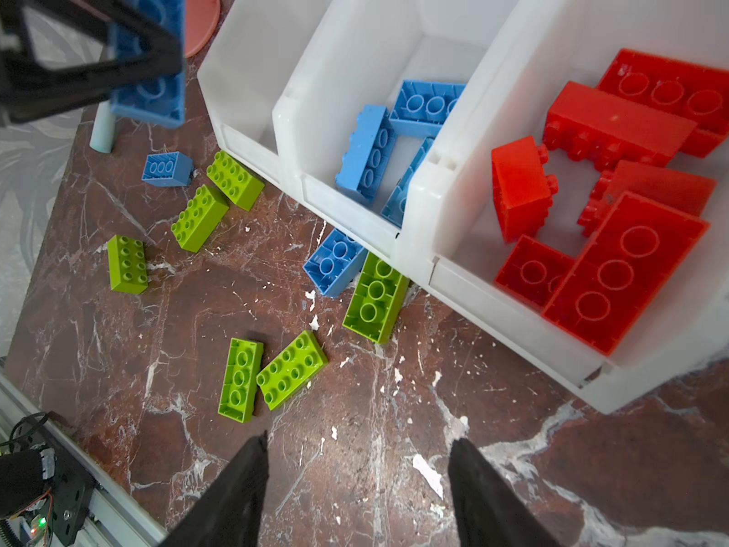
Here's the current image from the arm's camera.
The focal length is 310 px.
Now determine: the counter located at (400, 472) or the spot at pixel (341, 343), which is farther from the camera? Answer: the spot at pixel (341, 343)
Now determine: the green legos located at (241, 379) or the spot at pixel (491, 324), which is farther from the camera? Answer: the green legos located at (241, 379)
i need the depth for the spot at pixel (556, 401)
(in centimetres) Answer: approximately 18.6 centimetres
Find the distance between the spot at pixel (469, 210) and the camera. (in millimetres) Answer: approximately 194 millimetres
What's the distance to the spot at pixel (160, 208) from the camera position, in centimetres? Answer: approximately 38.8 centimetres
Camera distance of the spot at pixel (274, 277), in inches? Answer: approximately 11.5 inches
